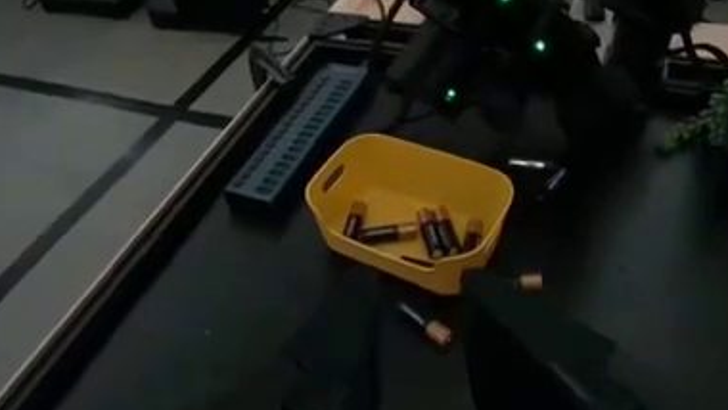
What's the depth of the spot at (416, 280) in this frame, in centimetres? Somewhere near 48.3 cm.
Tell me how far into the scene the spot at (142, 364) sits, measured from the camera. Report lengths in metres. Estimated at 0.475 m.
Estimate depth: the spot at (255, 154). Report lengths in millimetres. Roughly 606 mm.
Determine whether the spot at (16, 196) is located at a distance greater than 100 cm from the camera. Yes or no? Yes
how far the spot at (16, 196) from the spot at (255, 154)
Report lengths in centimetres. ~172.4 cm
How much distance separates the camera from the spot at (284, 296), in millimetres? 509 mm or so.
